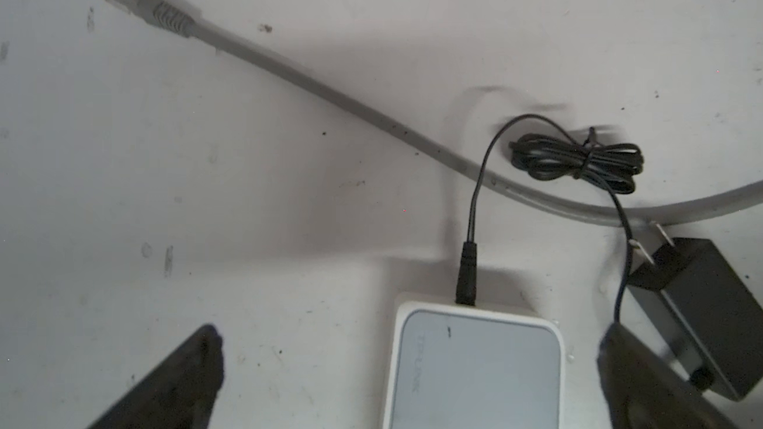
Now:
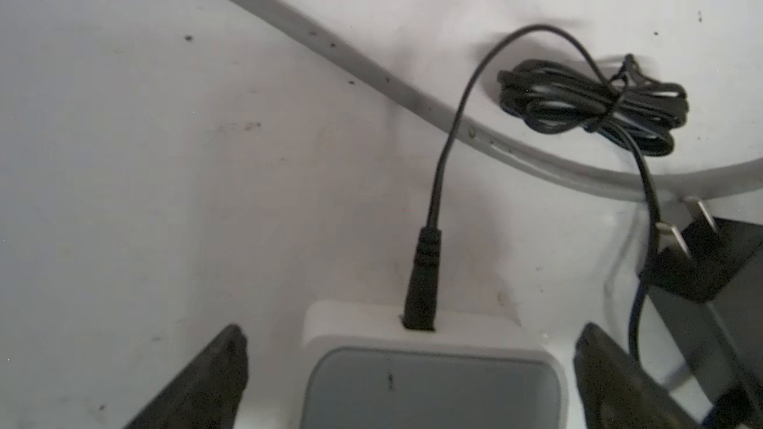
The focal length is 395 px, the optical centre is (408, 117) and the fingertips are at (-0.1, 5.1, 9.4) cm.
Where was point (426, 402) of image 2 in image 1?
[471, 347]
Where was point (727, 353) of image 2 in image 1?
[684, 330]
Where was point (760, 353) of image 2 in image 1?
[709, 329]
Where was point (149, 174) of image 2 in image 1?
[303, 213]
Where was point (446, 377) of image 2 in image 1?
[483, 332]
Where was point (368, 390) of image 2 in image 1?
[436, 336]
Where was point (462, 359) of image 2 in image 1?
[494, 322]
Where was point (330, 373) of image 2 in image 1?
[413, 325]
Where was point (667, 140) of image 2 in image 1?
[630, 182]
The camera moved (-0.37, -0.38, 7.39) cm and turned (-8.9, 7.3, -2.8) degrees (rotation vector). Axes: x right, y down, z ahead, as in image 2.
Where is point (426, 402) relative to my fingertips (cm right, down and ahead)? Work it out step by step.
Match in image 1: (471, 347)
Lens distortion: small
With the camera's turn undone = (471, 347) rotated by (8.9, -7.3, 2.8) degrees = (408, 271)
Parallax in y = 271 - 402 = -131 px
Pixels from centre = 271 - 117 = 154 px
Depth = (focal length * move down - pixels from centre * move ahead) / parallax = (395 * (-0.38) - 154 * 7.39) / (-131) = (-150.1 - 1138.06) / (-131) = -1288.16 / (-131) = 9.8 cm
Right of the camera ~ 0.4 cm
Down from the camera ~ 6.7 cm
From the fingertips = (right, down, depth) - fingertips = (0.4, 6.7, 9.8) - (-0.1, 5.1, 9.4) = (0.5, 1.6, 0.4) cm
Is that point where the fingertips would close? maybe
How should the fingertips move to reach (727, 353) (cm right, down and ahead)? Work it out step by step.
Match in image 1: (684, 330)
Lens distortion: small
With the camera's turn undone = (684, 330) rotated by (8.9, -7.3, 2.8) degrees = (592, 255)
Parallax in x = 592 - 727 = -135 px
Pixels from centre = 592 - 408 = 184 px
Depth = (focal length * move right - pixels from centre * move ahead) / parallax = (395 * (-0.37) - 184 * 7.39) / (-135) = (-146.15 - 1359.76) / (-135) = -1505.91 / (-135) = 11.2 cm
Right of the camera ~ 9.1 cm
Down from the camera ~ 6.3 cm
From the fingertips = (right, down, depth) - fingertips = (9.1, 6.3, 11.2) - (-0.1, 5.1, 9.4) = (9.2, 1.2, 1.8) cm
Is that point where the fingertips would close? no
